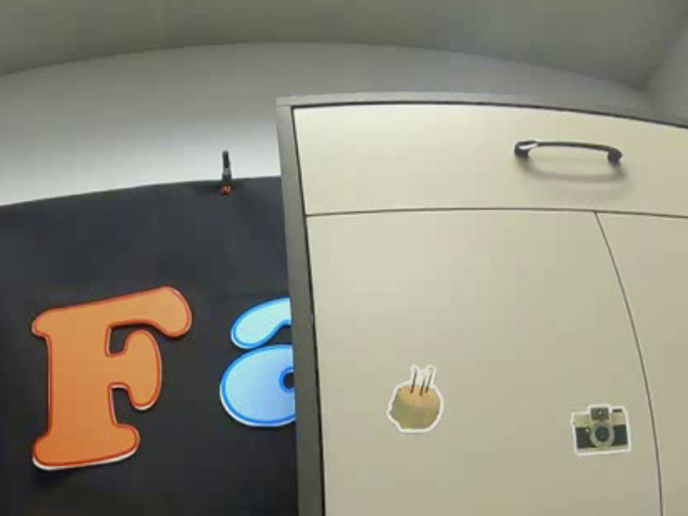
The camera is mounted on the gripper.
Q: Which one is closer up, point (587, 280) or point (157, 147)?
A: point (587, 280)
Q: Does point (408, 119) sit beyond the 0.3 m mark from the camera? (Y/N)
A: Y
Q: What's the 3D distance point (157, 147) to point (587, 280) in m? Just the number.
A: 1.66
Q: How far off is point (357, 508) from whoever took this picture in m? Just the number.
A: 0.31
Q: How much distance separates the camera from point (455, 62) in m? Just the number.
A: 2.23
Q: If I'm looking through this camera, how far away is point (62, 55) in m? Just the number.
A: 2.07
